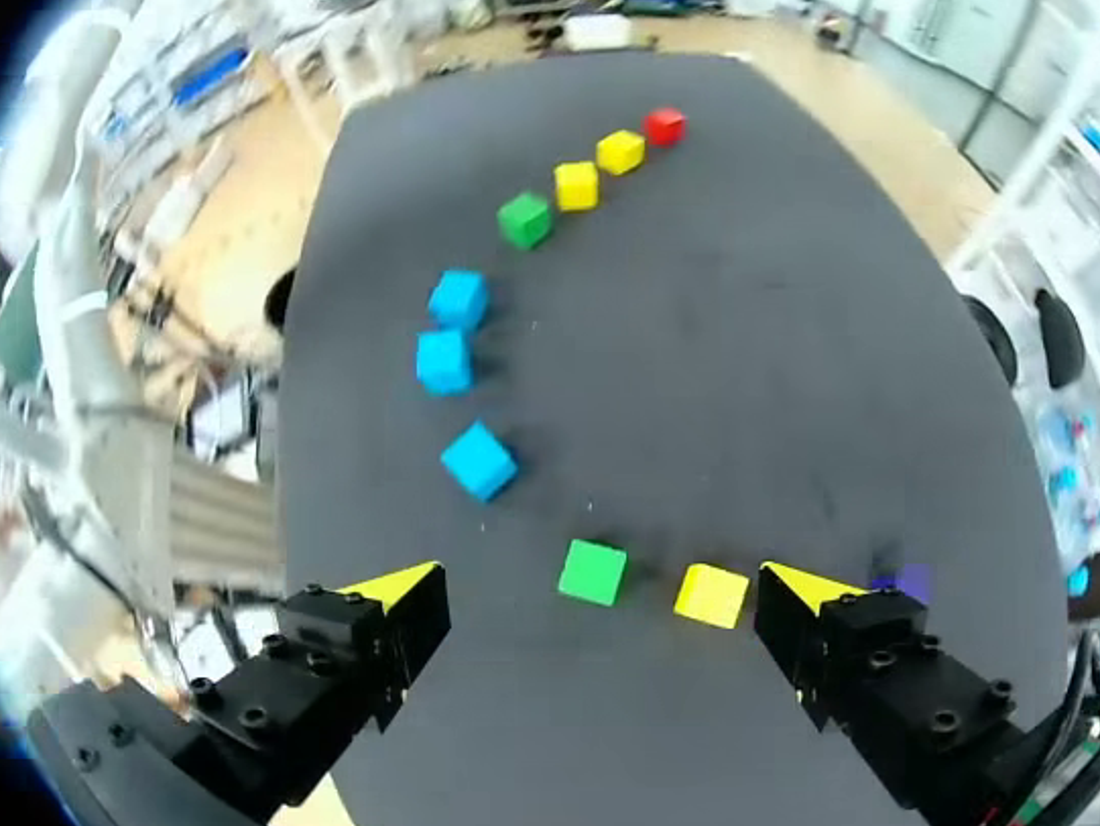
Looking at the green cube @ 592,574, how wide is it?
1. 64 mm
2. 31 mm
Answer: 2
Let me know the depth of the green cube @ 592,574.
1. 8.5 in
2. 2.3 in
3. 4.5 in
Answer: 1
